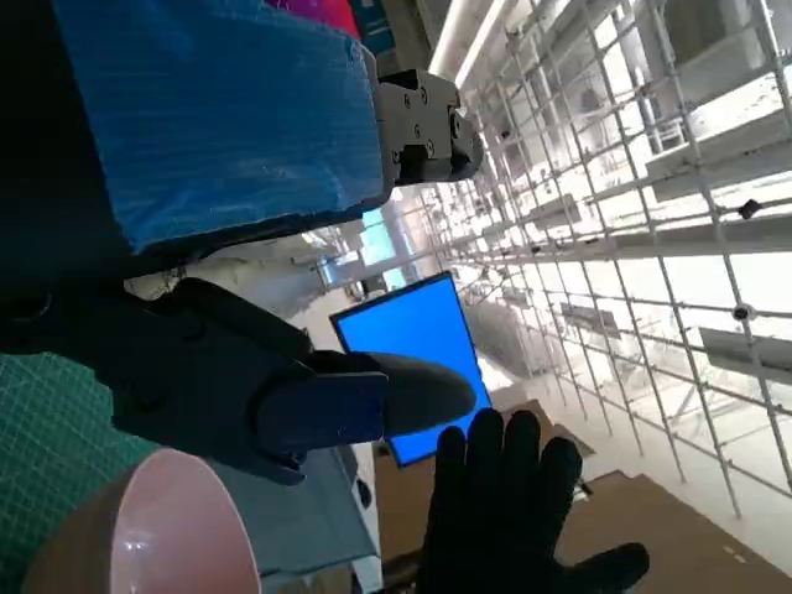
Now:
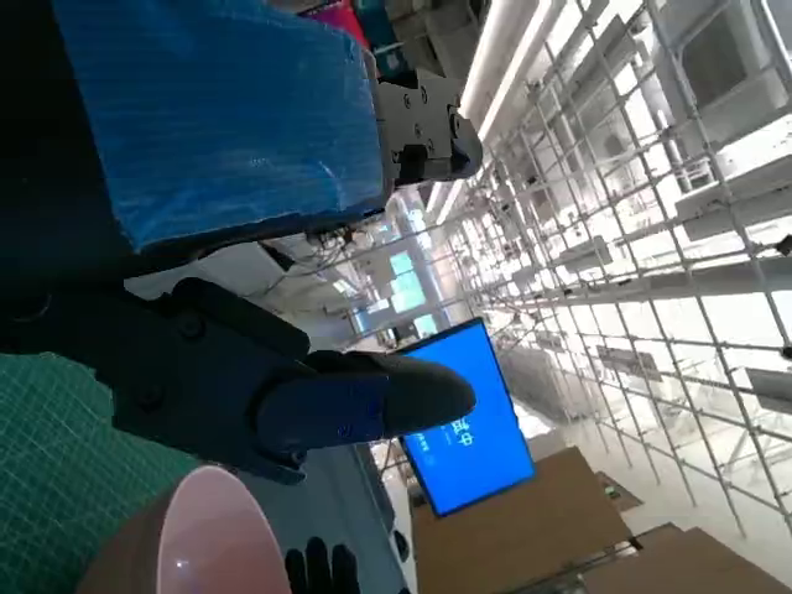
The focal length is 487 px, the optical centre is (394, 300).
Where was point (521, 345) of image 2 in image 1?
[488, 301]
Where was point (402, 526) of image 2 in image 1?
[365, 475]
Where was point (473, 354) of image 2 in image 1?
[441, 309]
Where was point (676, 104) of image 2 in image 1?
[654, 60]
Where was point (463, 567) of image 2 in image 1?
[424, 512]
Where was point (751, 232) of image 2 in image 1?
[716, 195]
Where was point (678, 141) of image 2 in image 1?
[653, 100]
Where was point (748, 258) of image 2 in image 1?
[711, 220]
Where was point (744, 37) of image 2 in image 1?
out of view
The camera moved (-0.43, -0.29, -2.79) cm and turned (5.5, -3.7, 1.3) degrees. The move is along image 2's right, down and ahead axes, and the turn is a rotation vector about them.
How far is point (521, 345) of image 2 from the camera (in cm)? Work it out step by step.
Same point in image 1: (488, 301)
Lens distortion: small
Corrected for the turn = (488, 301) rotated by (-5.5, 3.7, -1.3) degrees = (522, 346)
Parallax in x = 522 − 521 = 1 px, too small to triangulate
Depth by eye ≈ 599.2 cm
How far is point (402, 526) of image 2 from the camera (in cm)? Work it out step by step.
Same point in image 1: (365, 475)
Lens distortion: small
Corrected for the turn = (365, 475) rotated by (-5.5, 3.7, -1.3) degrees = (401, 530)
Parallax in y = 530 − 526 = 4 px, too small to triangulate
Depth by eye ≈ 147.2 cm
